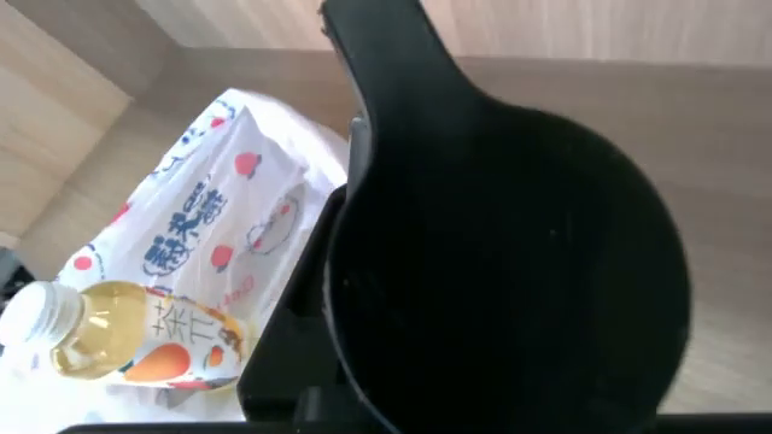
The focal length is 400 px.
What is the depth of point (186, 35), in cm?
71.8
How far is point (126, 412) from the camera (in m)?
0.358
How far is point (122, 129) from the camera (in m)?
0.738
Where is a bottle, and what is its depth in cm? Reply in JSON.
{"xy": [124, 333], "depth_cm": 26.6}
